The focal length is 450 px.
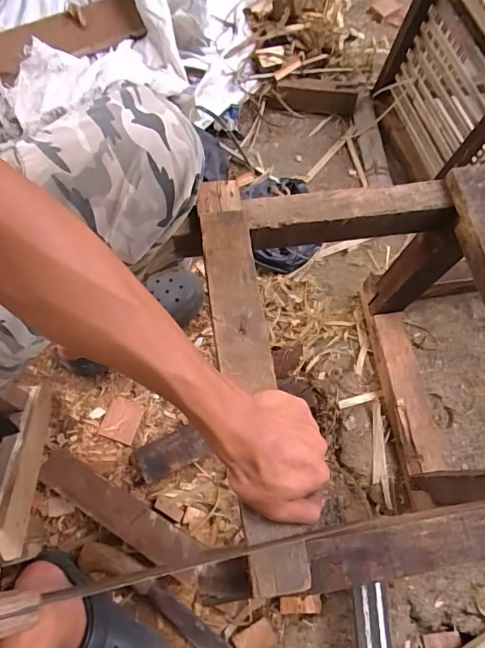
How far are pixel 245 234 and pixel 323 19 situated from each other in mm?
857

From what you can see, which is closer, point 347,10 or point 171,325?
point 171,325

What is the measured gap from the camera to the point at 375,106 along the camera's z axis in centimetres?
101.7

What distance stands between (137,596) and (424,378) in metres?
0.605

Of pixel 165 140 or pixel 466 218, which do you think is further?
pixel 466 218

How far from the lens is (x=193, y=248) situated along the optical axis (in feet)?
1.738

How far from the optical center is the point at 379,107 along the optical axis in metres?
1.015

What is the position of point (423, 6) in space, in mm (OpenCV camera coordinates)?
(345, -604, 857)

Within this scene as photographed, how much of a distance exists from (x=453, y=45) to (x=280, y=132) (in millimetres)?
385

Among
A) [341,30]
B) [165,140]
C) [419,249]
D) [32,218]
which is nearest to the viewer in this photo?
[32,218]

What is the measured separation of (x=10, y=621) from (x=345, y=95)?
1101 millimetres

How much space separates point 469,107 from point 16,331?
1.068 m

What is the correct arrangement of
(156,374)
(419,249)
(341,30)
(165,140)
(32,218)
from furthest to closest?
(341,30)
(419,249)
(165,140)
(156,374)
(32,218)

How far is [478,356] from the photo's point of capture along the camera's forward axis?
84.8cm

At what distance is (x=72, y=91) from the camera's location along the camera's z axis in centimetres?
75.0

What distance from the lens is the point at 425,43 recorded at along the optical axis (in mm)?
937

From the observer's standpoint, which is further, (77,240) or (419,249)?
(419,249)

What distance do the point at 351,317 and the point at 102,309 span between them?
640 millimetres

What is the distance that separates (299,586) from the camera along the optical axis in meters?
0.370

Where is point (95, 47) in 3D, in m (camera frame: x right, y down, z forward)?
(-0.334, -0.627, 1.008)

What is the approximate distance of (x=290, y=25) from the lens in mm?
1039

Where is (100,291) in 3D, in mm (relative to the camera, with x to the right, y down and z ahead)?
(-92, -21, 287)

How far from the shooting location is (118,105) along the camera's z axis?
392 mm
